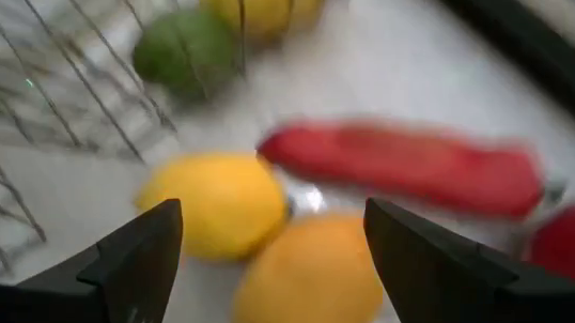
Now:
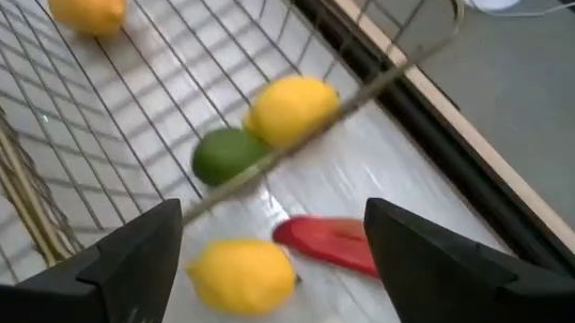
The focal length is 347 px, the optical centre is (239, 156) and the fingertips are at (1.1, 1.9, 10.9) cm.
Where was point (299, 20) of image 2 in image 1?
out of view
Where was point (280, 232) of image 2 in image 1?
[267, 146]
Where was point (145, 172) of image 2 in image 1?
[92, 93]
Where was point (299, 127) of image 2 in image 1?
[278, 5]
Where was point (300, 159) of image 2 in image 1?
[291, 52]
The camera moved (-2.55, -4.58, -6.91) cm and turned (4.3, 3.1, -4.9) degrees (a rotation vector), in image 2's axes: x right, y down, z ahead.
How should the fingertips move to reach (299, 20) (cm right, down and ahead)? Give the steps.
Same point in image 1: out of view, so can't triangulate
Depth: about 32.4 cm
Right of the camera = (x - centre x) * depth / focal length = (299 - 239) * 32.4 / 347 = 5.6 cm
Down from the camera = (y - centre y) * depth / focal length = (20 - 156) * 32.4 / 347 = -12.7 cm
From the fingertips = (right, down, depth) - fingertips = (5.6, -12.7, 32.4) - (1.1, 1.9, 10.9) = (4.5, -14.6, 21.5) cm
Between the fingers? no
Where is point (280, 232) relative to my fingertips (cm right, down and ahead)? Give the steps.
Same point in image 1: (267, 146)
Lens distortion: small
Corrected for the turn = (267, 146) rotated by (-4.3, -3.1, 4.9) degrees = (248, 174)
Parallax in y = 174 - 232 = -58 px
Pixels from centre = 174 - 156 = 18 px
Depth = (focal length * move down - pixels from centre * move ahead) / parallax = (347 * (-4.58) - 18 * (-6.91)) / (-58) = (-1589.26 - (-124.38)) / (-58) = -1464.88 / (-58) = 25.3 cm
Right of the camera = (x - centre x) * depth / focal length = (280 - 239) * 25.3 / 347 = 3.0 cm
Down from the camera = (y - centre y) * depth / focal length = (232 - 156) * 25.3 / 347 = 5.5 cm
From the fingertips = (right, down, depth) - fingertips = (3.0, 5.5, 25.3) - (1.1, 1.9, 10.9) = (1.9, 3.6, 14.4) cm
Between the fingers? no
